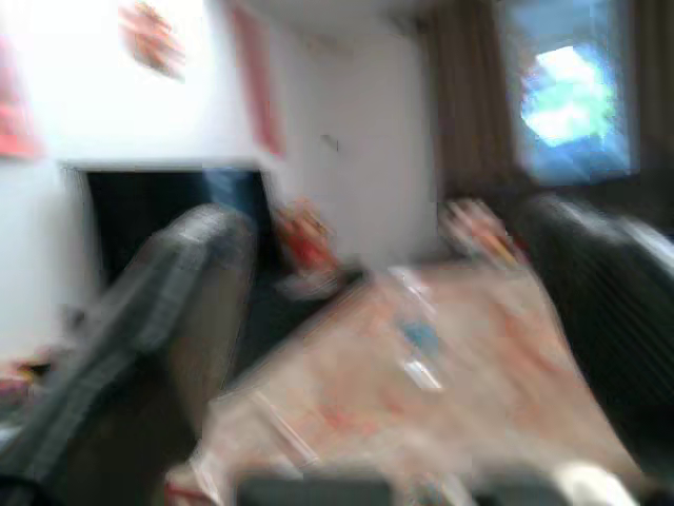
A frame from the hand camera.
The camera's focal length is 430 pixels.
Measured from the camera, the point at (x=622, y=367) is 6.9 cm away.
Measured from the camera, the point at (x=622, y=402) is 7.0 cm away.
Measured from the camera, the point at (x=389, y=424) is 52.6 cm away.
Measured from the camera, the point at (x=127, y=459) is 6.4 cm away.
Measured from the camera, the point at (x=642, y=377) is 6.5 cm away.
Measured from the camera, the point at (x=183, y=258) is 7.1 cm away.
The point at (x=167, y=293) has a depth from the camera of 6.5 cm.
